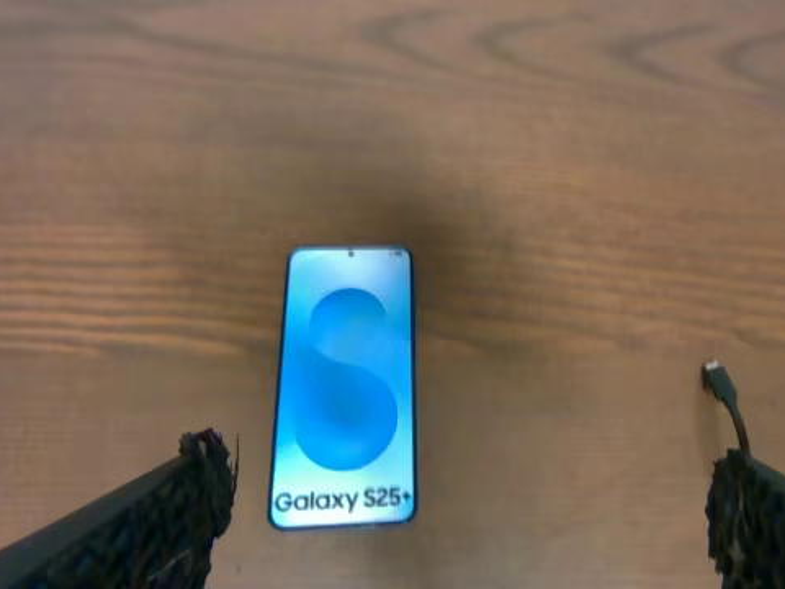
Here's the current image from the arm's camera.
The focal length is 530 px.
the phone at pixel (344, 419) horizontal offset from tool tip	6.7 cm left
fingertips to the phone at pixel (344, 419) along approach axis	15.7 cm
